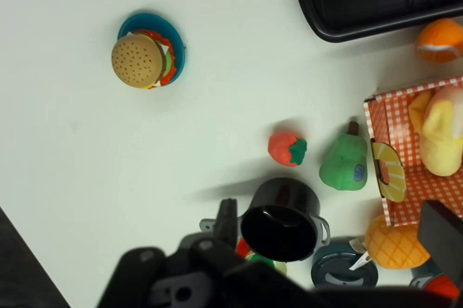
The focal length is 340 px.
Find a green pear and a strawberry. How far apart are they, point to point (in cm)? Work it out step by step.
Green pear: at (345, 162), depth: about 46.6 cm
Strawberry: at (286, 149), depth: about 47.9 cm
Offset in the image plane: about 8.2 cm
Depth offset = 47.9 - 46.6 = 1.3 cm
Straight-line distance = sqrt(offset in the image plane^2 + depth offset^2) = sqrt(8.2^2 + 1.3^2) = 8.3 cm
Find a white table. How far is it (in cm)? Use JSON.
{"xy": [79, 138], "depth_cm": 58.5}
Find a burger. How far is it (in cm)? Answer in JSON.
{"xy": [138, 61], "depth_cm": 43.0}
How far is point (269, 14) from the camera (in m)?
0.437
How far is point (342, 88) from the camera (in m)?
0.471
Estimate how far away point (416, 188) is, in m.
0.478
